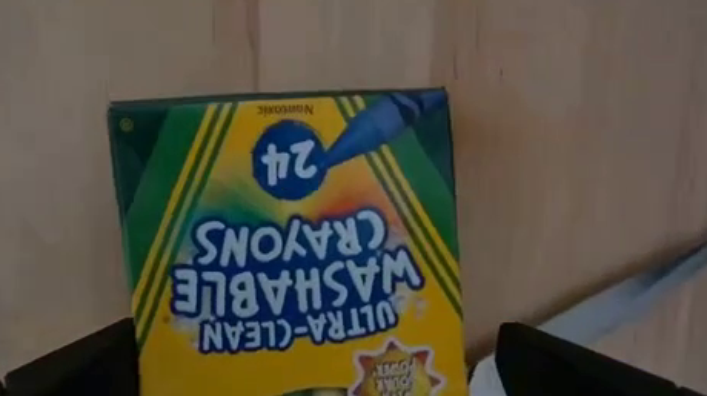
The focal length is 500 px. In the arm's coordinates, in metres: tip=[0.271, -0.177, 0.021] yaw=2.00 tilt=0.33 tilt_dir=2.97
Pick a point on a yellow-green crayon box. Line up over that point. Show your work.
Yellow-green crayon box: at (305, 303)
Spot straight below the gripper: (330, 348)
Gap right in the picture ~ -0.005 m
Gap up in the picture ~ 0.010 m
Picture right, in the arm's axes = (cos(yaw), sin(yaw)) = (cos(2.00), sin(2.00)) = (-0.416, 0.909)
Picture up, in the arm's axes = (-sin(yaw), cos(yaw)) = (-0.909, -0.416)
Move = gap right * picture right + gap up * picture up = -0.005 * (-0.416, 0.909) + 0.010 * (-0.909, -0.416) = (-0.007, -0.009) m
New position = tip + move = (0.271, -0.177) + (-0.007, -0.009) = (0.264, -0.186) m
Distance to move = sqrt((-0.007)**2 + (-0.009)**2) = 0.011 m
Lined up before moving (within 0.02 m)? 0.011 < 0.02, so yes
